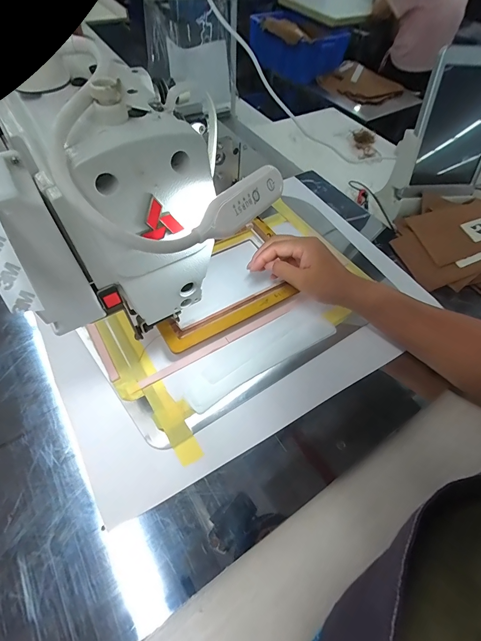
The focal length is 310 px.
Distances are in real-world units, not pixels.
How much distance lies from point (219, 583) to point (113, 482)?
5.27 inches

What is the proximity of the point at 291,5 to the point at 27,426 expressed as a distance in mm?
2803

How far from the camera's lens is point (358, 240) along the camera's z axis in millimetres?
518

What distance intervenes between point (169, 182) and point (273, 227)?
0.371 meters

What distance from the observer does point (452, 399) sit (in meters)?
0.405

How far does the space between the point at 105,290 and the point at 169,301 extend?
69mm

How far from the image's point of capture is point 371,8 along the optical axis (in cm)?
199.7

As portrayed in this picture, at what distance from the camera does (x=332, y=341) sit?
1.358ft

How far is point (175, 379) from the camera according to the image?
14.67 inches

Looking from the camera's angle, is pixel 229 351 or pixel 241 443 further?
pixel 229 351

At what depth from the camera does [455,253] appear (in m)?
0.468

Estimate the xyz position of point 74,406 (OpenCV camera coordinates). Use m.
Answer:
(-0.185, 0.095, 0.351)

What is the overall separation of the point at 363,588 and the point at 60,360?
14.66 inches

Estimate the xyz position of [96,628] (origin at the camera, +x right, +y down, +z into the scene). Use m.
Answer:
(-0.117, 0.251, 0.256)

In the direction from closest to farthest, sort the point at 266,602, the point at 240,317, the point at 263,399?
the point at 266,602 < the point at 263,399 < the point at 240,317

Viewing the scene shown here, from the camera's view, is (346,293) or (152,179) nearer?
(152,179)

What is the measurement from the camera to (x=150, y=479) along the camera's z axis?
31.4 centimetres

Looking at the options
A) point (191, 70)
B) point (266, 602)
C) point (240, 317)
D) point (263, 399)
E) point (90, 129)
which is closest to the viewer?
point (90, 129)

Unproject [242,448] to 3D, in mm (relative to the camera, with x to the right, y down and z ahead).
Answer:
(2, 138, 339)

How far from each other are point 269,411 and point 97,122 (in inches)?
11.98

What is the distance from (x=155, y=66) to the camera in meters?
0.865

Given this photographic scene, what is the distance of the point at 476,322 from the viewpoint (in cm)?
36.6

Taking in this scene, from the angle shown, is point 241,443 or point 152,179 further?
point 241,443
